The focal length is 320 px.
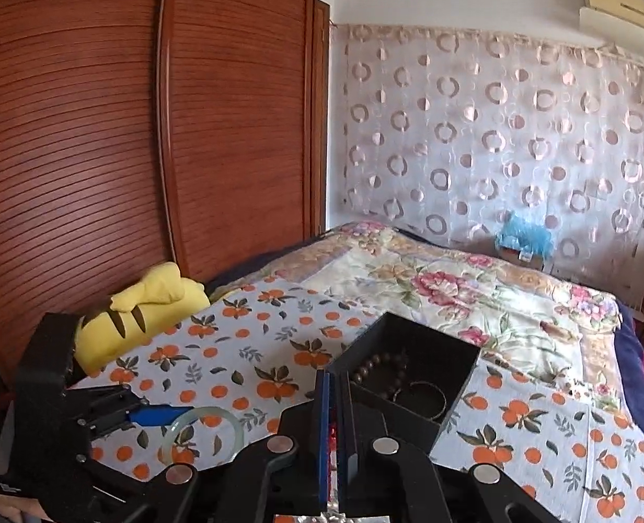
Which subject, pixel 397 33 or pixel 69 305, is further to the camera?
pixel 397 33

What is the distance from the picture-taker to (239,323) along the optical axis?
0.47 m

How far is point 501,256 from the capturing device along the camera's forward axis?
1.70 m

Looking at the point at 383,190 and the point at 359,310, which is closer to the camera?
the point at 359,310

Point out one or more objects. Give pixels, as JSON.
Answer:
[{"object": "brown bead bracelet", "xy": [381, 368]}]

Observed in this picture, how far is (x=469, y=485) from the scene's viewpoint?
5.7cm

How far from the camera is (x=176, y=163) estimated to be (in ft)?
2.93

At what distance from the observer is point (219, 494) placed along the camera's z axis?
0.198 feet

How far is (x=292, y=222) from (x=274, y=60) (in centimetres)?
72.3

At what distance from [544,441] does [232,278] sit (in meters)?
1.01

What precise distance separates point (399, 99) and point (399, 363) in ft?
6.75

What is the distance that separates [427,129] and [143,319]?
6.422ft

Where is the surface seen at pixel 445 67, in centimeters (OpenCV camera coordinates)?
(76.8, -128.1, 169.5)

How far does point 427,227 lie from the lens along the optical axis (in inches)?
85.15

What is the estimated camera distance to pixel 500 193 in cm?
180.3

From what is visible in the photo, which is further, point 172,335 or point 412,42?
point 412,42

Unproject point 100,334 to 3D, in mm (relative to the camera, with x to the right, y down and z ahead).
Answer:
(-487, 141, 569)

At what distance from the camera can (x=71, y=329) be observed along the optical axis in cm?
15.1
